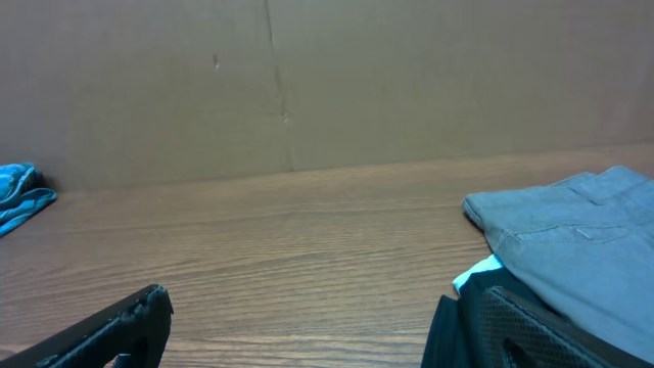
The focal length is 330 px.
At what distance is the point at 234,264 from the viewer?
0.411 meters

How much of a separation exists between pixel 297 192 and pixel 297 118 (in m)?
0.137

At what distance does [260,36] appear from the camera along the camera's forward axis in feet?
1.770

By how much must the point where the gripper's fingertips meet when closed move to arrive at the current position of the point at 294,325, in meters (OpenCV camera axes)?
(-0.028, 0.102, 0.221)

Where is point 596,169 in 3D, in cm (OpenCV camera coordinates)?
(42.5, -2.1, 51.2)

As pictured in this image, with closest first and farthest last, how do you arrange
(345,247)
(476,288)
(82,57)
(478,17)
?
(476,288), (345,247), (478,17), (82,57)

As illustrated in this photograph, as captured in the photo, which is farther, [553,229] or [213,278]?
[213,278]

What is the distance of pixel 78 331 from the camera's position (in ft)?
0.211

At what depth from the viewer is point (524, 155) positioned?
58.4 cm

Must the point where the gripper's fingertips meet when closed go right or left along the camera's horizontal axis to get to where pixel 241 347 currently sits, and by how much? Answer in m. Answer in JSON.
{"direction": "left", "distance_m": 0.075}

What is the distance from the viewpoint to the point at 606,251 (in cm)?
30.3

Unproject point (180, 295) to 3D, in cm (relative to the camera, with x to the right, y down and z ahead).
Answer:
(-16.1, 12.7, 37.0)

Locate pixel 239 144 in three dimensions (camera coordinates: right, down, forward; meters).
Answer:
(-0.159, -0.071, 0.625)

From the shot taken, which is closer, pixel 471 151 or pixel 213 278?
pixel 213 278

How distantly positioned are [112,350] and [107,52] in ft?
2.097

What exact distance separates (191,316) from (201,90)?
39.3 centimetres

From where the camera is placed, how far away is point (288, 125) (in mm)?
604

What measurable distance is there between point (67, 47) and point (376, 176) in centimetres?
57.2

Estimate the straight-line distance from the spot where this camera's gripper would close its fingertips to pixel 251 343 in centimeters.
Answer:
24.6

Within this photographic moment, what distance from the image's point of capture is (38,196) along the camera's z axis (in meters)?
0.628

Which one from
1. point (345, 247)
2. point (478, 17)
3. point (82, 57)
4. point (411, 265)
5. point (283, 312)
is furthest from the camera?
point (82, 57)

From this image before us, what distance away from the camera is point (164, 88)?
0.583m

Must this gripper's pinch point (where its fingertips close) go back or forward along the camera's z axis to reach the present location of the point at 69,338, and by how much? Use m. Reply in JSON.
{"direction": "back", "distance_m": 0.033}

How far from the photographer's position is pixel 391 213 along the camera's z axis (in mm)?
472

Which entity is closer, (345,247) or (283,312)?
(283,312)

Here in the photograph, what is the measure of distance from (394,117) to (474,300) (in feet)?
1.223

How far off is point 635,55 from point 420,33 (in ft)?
1.135
